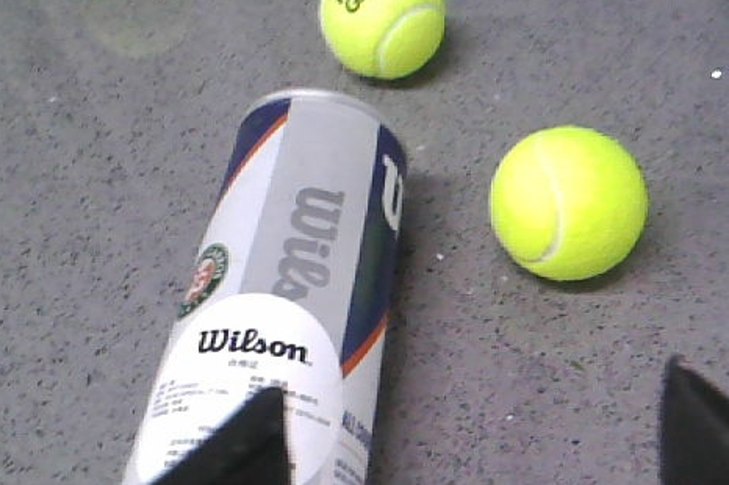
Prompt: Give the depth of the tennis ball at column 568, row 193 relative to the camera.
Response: 30.9 cm.

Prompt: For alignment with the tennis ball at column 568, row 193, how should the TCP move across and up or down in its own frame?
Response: 3.9 cm to the right, 2.6 cm down.

